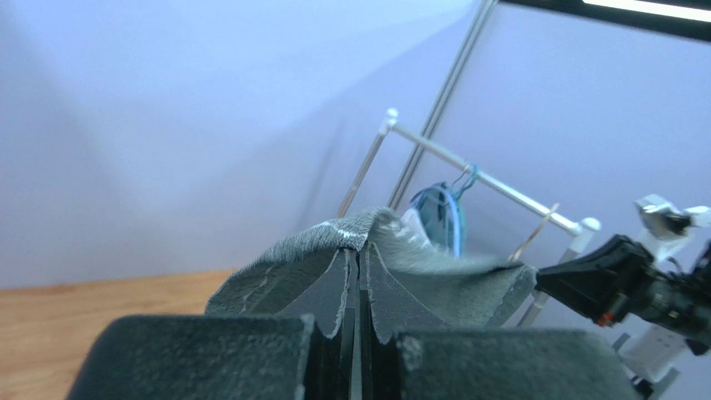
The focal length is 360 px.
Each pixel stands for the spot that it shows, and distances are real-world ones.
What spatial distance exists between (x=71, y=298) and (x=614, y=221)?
48.25 inches

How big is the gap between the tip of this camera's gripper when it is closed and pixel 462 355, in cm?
11.8

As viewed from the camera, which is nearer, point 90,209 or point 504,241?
point 90,209

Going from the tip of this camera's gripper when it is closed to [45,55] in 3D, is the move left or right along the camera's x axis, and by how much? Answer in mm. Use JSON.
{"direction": "left", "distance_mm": 495}

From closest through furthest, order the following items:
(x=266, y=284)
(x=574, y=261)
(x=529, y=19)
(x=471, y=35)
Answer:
(x=266, y=284)
(x=574, y=261)
(x=529, y=19)
(x=471, y=35)

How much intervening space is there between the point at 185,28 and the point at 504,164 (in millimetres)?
849

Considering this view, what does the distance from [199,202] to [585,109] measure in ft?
3.177

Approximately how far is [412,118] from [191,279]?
79.1 centimetres

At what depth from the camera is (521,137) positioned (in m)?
0.995

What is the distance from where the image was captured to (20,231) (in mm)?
670

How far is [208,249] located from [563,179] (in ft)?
3.079

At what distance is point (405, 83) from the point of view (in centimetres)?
104.1

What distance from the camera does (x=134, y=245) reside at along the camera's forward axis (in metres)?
0.817

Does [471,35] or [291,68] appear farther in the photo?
[471,35]

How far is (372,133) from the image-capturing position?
3.515ft

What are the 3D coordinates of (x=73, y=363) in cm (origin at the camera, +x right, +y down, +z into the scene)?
(-52.1, 29.0, 64.6)

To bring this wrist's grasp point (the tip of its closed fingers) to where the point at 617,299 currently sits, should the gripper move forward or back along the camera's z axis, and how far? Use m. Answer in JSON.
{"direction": "forward", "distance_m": 0.257}

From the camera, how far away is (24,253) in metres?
0.694

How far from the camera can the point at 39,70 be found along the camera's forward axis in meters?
0.566

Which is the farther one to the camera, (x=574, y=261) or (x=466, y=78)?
(x=466, y=78)

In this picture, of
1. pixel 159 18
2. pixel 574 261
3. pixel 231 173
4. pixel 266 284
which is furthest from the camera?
pixel 231 173

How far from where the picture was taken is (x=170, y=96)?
0.697m

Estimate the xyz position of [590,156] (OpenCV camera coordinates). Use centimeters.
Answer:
(56.4, -11.4, 87.8)

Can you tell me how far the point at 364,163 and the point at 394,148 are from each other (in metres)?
0.257

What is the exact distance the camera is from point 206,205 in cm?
86.9

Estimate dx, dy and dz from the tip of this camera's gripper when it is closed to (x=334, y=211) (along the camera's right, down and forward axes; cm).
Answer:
(-8.2, 0.8, 100.2)

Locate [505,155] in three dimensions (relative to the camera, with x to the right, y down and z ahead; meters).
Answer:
(0.414, -0.136, 1.026)
